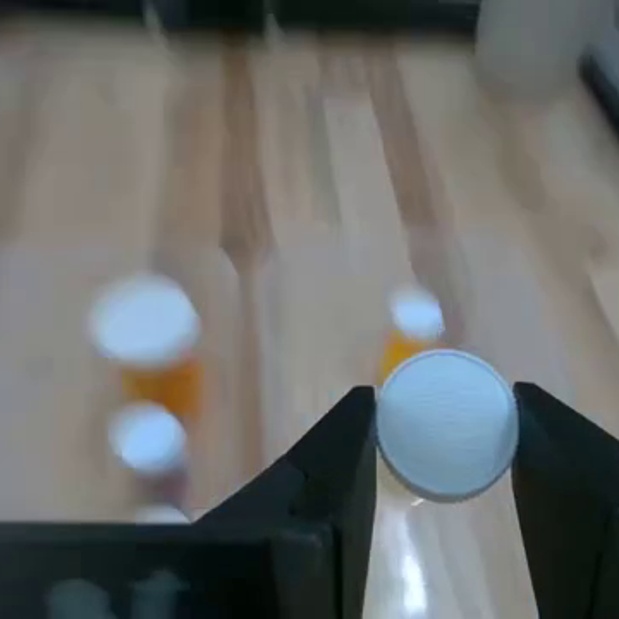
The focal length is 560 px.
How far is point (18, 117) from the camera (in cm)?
43.8
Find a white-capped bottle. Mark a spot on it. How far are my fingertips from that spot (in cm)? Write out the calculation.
Where the fingertips would meet: at (412, 407), depth ≈ 10.9 cm
White-capped bottle: at (446, 423), depth ≈ 9.5 cm
Ahead = object depth - fingertip depth = 9.5 - 10.9 = -1.4 cm
Right of the fingertips ≈ 0.4 cm
Down from the fingertips ≈ 0.0 cm
Straight-line distance = sqrt(ahead^2 + right^2 + down^2) = sqrt((-1.4)^2 + 0.4^2 + 0.0^2) = 1.5 cm
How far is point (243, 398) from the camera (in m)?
0.324
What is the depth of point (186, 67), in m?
0.512
